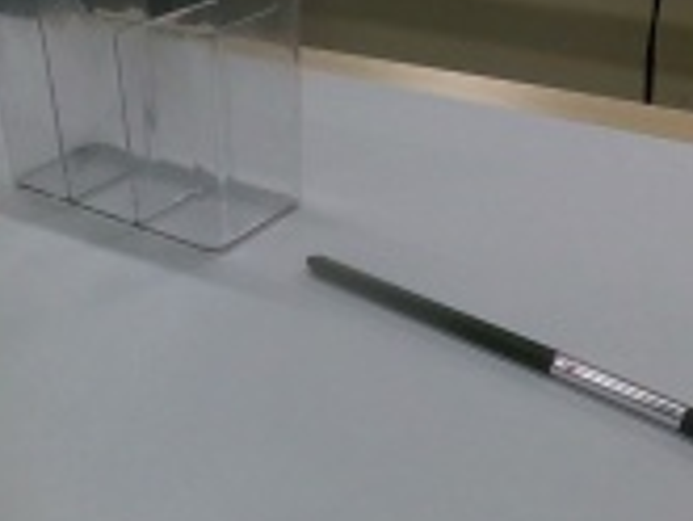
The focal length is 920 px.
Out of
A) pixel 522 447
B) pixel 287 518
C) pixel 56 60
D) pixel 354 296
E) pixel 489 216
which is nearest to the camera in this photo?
pixel 287 518

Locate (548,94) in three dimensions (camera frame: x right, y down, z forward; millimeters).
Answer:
(118, -98, 571)

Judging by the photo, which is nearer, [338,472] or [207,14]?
[338,472]

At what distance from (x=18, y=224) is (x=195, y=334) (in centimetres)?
11.9

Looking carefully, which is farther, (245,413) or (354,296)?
(354,296)

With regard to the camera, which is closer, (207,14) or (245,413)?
(245,413)

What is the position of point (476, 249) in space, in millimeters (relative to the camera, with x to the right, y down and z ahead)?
(48, -3, 357)

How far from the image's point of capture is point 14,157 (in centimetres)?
40.0

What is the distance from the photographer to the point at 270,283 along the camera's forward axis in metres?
0.335

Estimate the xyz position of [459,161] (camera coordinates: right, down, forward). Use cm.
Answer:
(5.0, -4.4, 43.1)

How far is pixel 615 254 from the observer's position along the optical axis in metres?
0.355

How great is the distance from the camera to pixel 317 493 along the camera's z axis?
238 millimetres

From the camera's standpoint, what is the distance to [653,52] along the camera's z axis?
1.477 meters

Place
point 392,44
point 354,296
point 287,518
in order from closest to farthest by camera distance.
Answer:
1. point 287,518
2. point 354,296
3. point 392,44

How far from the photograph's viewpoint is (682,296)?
32.9 cm

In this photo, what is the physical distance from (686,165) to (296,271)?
19.2 centimetres

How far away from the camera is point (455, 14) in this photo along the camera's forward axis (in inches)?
63.84

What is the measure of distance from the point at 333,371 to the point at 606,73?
136.1 cm

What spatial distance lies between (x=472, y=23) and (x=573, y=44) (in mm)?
173

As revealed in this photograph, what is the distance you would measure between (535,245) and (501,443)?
12.1cm

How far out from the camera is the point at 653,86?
4.970 feet

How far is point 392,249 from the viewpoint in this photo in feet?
1.171

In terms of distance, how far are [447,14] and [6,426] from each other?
4.827ft
